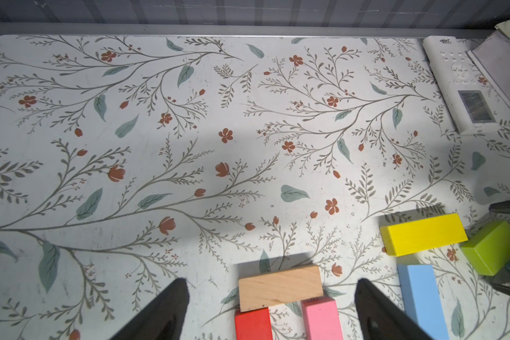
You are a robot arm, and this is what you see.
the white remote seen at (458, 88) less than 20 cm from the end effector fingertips no
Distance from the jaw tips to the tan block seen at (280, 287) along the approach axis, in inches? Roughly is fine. 2 in
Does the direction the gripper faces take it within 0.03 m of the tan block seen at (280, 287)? no
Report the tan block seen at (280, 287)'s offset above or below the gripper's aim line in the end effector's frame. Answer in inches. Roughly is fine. down 3 in
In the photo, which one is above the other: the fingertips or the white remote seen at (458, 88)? the white remote seen at (458, 88)
